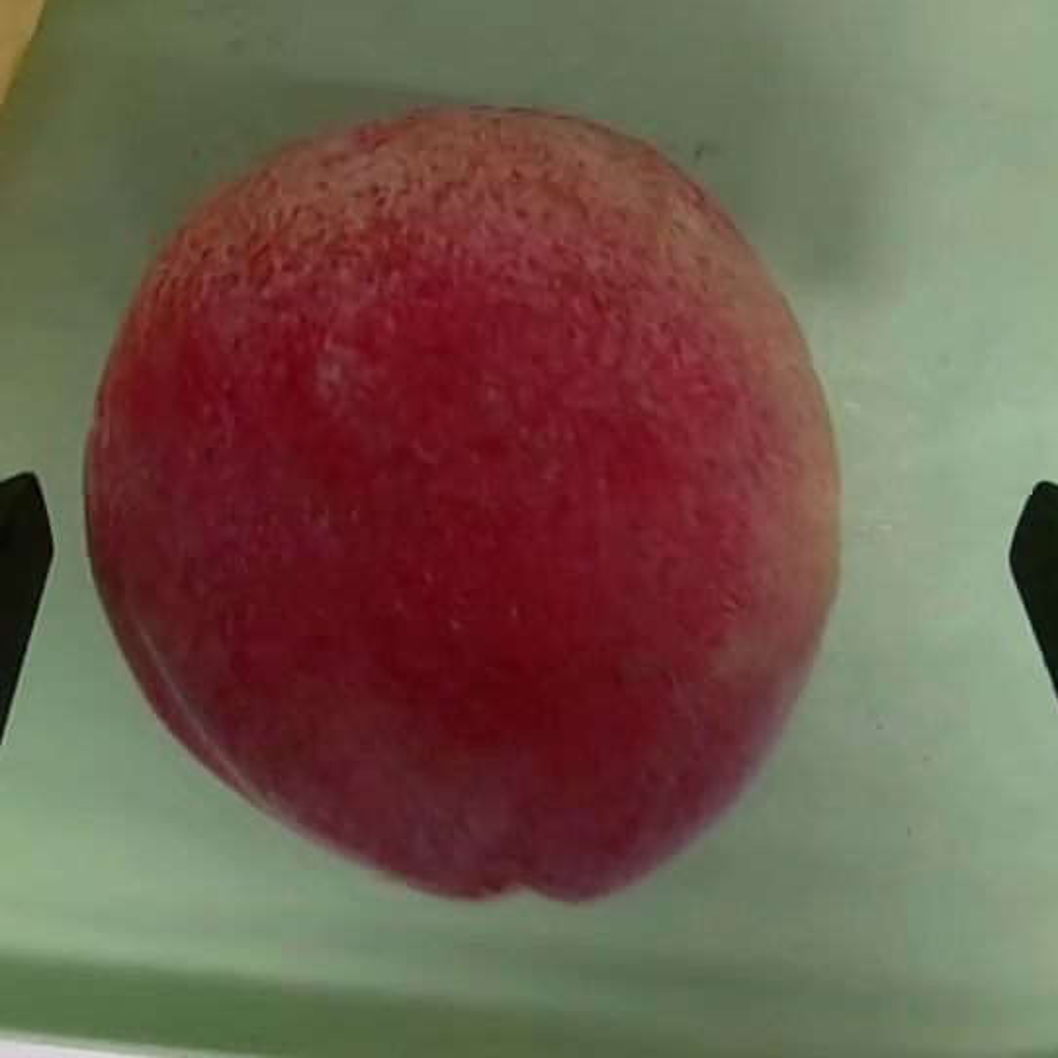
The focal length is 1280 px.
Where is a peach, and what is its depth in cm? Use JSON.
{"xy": [462, 472], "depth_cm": 9.3}
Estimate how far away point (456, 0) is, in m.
0.143
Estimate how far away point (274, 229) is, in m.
0.103
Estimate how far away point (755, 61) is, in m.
0.145
